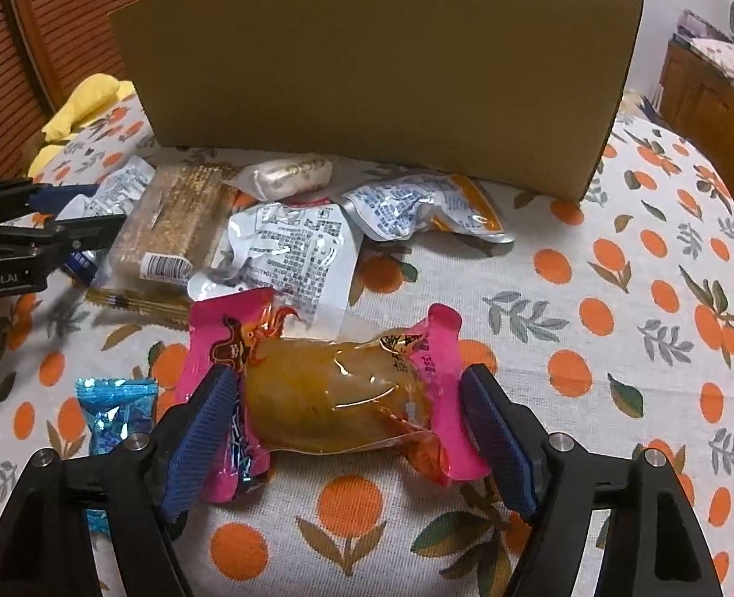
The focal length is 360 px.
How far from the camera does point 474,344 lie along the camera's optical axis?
0.132m

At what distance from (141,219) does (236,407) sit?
0.108m

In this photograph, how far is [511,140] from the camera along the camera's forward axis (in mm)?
156

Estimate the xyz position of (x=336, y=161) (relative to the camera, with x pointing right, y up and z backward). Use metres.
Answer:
(-0.017, 0.080, -0.198)

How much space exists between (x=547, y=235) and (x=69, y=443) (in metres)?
0.246

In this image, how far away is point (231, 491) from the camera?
0.093 meters

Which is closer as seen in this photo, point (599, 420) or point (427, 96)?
point (599, 420)

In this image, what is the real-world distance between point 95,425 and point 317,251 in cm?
11.3

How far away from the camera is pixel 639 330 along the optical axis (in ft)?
0.421

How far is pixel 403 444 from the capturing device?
0.103 m

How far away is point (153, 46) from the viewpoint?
151mm

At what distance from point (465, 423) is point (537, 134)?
13.7 cm

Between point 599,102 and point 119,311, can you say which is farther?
point 119,311

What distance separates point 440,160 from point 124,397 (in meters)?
0.189

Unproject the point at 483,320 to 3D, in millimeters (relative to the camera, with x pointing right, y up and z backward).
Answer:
(46, -9, -137)

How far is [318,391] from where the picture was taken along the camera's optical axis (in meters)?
0.092

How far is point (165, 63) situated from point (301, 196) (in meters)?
0.131

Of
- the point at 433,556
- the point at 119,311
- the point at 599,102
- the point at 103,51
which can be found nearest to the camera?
the point at 433,556

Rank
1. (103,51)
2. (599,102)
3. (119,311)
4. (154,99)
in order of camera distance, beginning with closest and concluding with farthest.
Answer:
(599,102), (119,311), (154,99), (103,51)

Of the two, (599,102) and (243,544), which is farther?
(599,102)

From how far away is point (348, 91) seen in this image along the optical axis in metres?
0.160

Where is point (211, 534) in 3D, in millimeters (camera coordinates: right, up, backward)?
(-51, -81, -94)

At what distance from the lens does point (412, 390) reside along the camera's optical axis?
97mm
